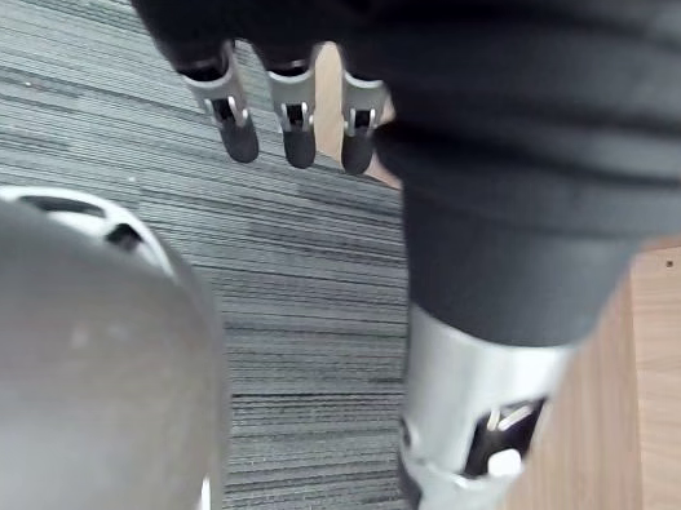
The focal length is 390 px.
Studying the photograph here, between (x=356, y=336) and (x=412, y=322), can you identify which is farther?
(x=356, y=336)

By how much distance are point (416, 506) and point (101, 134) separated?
58.8 centimetres

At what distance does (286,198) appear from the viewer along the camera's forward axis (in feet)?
2.039

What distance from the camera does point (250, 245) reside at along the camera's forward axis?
0.583 meters

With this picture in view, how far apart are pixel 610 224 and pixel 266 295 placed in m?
0.552

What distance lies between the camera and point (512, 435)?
0.077 m

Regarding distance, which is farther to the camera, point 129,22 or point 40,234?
point 129,22

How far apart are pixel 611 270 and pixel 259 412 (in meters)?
0.560

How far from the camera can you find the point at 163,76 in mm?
568

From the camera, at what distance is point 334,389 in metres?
0.609

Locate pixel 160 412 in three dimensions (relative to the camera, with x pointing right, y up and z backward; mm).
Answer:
(-49, -43, -106)

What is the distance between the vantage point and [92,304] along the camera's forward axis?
0.098 meters

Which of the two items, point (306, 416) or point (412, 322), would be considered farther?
point (306, 416)

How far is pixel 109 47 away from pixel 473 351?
0.662m

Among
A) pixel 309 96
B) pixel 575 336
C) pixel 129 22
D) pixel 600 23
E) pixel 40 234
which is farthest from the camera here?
pixel 129 22

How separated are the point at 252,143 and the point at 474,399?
15.1cm

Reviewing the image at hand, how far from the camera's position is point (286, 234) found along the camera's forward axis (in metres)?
0.612

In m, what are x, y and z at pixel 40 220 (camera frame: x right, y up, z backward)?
(-0.079, 0.009, -0.102)

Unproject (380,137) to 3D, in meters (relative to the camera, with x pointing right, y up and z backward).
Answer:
(0.007, 0.020, -0.067)

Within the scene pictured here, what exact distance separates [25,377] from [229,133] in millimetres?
120

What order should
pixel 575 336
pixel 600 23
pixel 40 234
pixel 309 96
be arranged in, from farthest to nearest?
pixel 309 96, pixel 40 234, pixel 575 336, pixel 600 23

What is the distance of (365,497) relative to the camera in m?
0.603

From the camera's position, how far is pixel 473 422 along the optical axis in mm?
76
